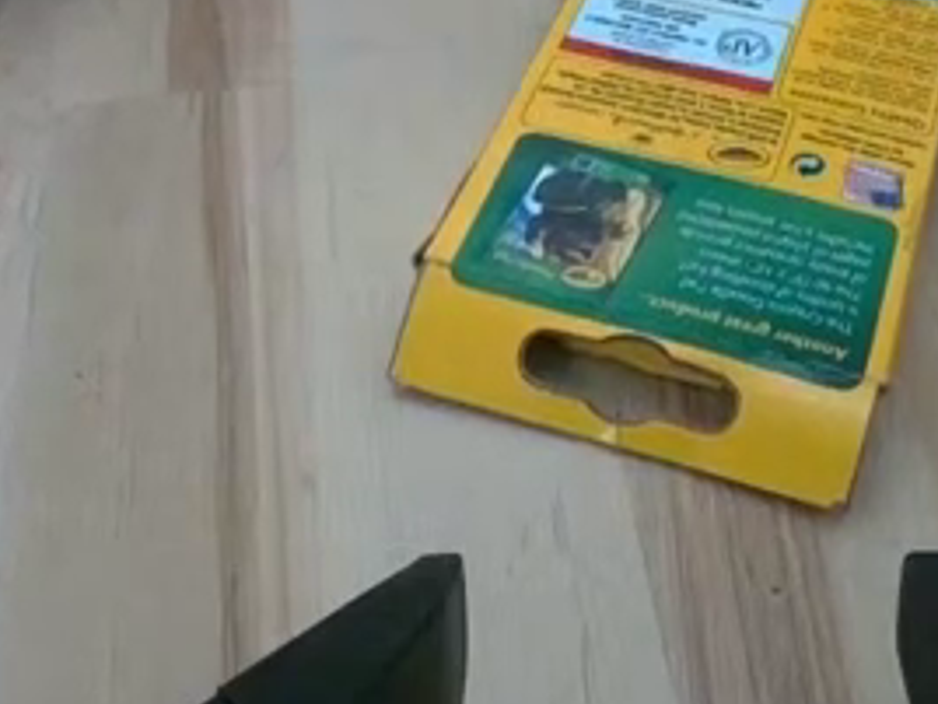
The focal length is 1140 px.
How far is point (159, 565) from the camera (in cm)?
15.0
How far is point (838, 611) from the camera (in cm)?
14.7
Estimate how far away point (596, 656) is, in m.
0.144
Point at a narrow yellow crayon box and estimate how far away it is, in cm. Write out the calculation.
Position in the image: (673, 239)
Edge pixels: (496, 129), (916, 251)
Size in pixels = √((916 − 496)² + (251 − 129)²) = 437 px
Actual size ≈ 6.9 cm
Distance = focal length × actual size / size in pixels = 1140 × 6.9 / 437 = 18.0 cm
